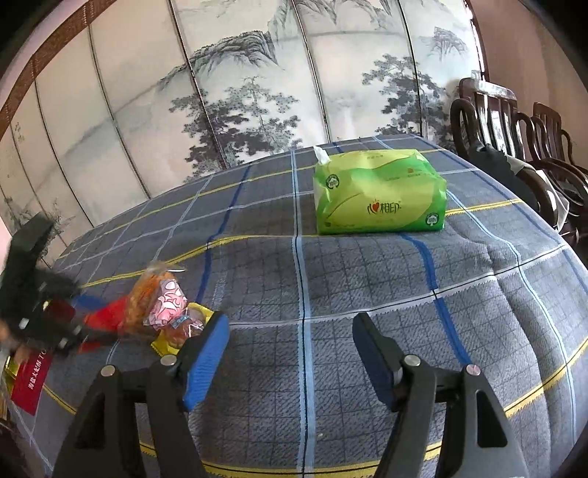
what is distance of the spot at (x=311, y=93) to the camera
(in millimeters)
~811 mm.

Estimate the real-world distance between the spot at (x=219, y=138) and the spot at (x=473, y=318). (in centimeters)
~103.7 cm.

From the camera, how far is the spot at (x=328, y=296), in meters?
~0.171 m.

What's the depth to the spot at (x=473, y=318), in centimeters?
~12.0 cm.

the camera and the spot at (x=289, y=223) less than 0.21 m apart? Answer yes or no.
No.

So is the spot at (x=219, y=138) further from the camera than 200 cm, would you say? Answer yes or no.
No.

